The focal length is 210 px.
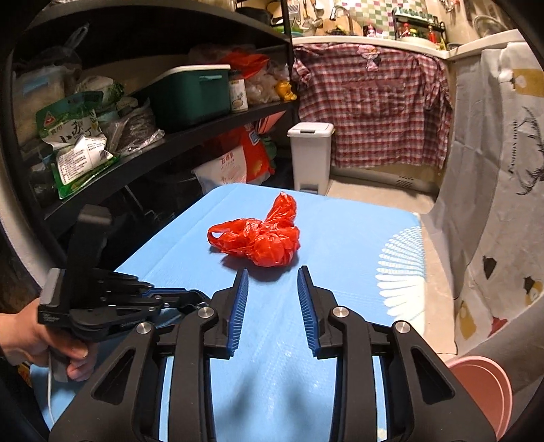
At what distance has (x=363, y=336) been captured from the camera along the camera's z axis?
0.063 metres

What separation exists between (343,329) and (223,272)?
239mm

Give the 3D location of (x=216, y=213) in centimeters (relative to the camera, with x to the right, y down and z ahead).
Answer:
(-11.1, -1.9, 40.9)

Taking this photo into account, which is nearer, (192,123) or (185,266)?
(185,266)

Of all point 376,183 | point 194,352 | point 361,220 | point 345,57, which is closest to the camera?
point 194,352

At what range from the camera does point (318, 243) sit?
0.317 m

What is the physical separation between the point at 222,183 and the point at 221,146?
0.150 meters

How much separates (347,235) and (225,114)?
1.693ft

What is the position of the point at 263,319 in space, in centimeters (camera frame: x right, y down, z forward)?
(-0.9, 11.0, 22.3)

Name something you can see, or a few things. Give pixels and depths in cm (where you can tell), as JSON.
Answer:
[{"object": "printed cloth", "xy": [493, 187]}, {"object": "white pedal bin", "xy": [311, 156], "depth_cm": 90.7}]

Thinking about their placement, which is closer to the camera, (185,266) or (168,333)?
(168,333)

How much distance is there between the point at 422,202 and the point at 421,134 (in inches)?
14.61

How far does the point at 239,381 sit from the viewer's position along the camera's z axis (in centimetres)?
16.3

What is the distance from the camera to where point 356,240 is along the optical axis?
313 mm

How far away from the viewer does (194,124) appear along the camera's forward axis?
47.4 centimetres

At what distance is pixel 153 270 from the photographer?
0.294 metres

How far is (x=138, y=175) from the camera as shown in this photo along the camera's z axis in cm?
33.0

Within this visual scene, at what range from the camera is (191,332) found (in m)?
0.066
